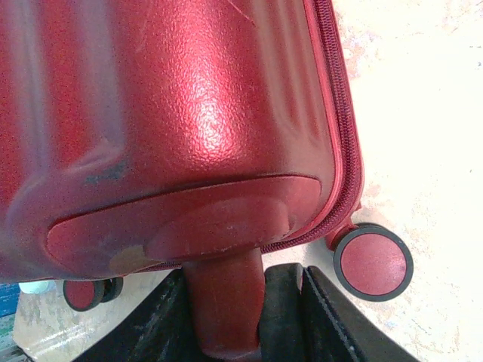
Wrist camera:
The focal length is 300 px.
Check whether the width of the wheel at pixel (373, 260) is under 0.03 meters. No.
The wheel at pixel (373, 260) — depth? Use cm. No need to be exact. 22
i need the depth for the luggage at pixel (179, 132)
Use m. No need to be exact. 0.06
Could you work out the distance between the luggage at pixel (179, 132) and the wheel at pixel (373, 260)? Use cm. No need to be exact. 21
